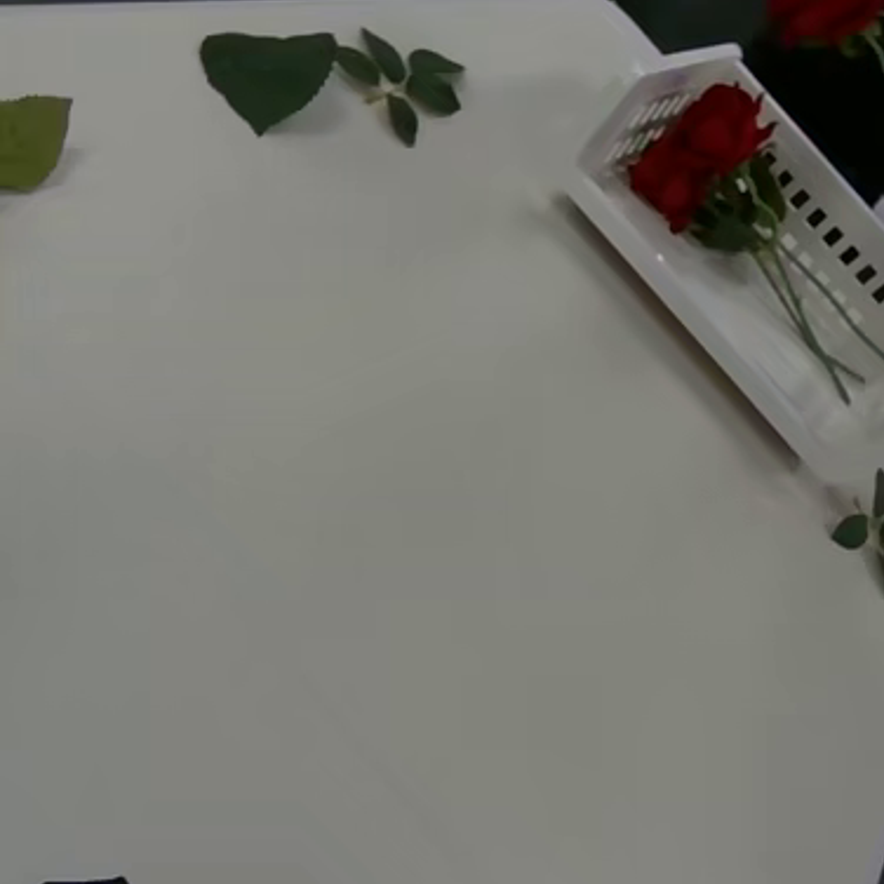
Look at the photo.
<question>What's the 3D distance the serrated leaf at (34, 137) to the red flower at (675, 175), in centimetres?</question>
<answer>I get 50.2 cm.</answer>
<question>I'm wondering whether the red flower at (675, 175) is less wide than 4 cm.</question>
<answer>no</answer>
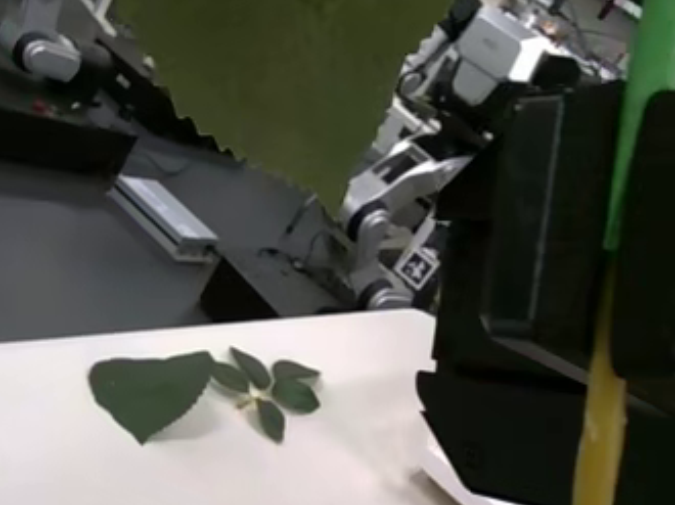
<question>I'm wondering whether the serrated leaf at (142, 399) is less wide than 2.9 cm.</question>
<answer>no</answer>
